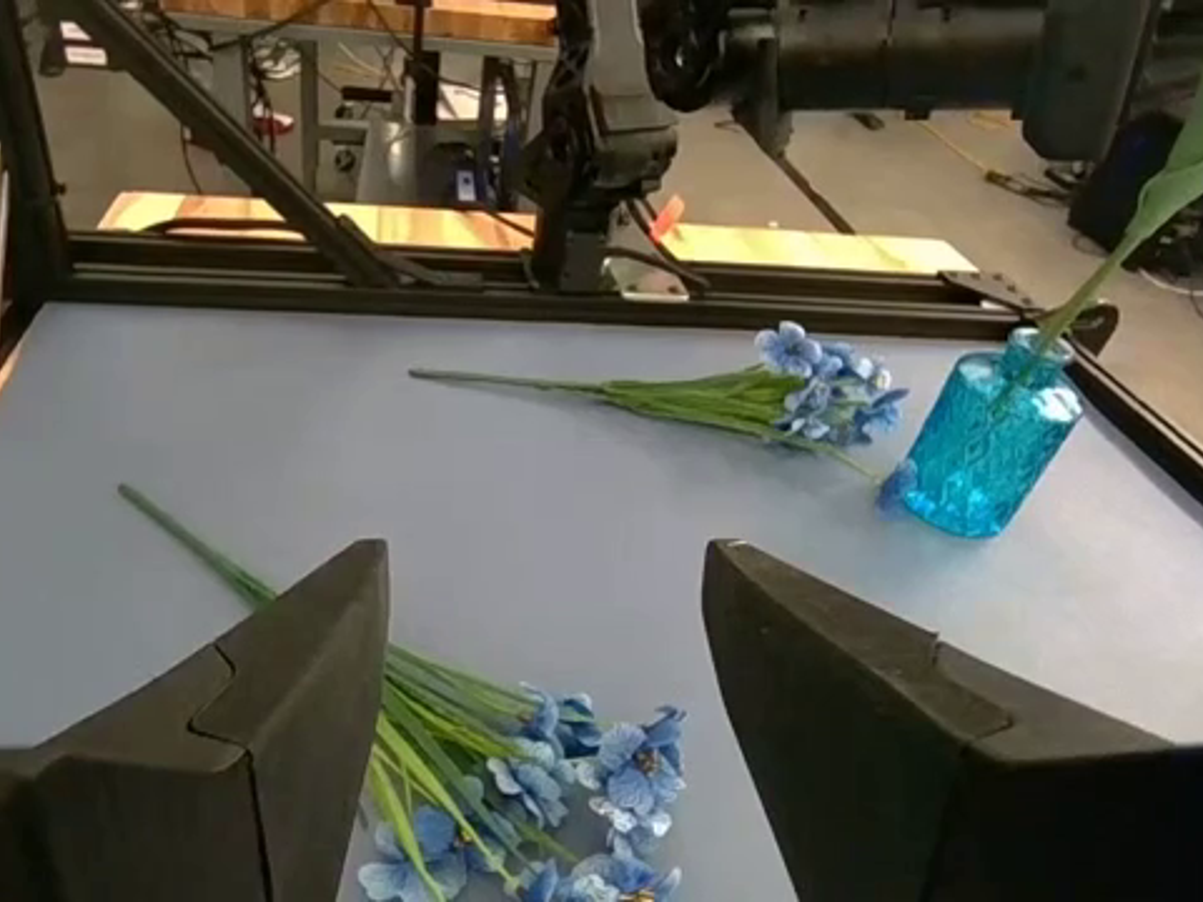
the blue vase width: 6.1 centimeters.
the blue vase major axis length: 10.6 centimeters.
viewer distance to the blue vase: 40.9 centimeters.
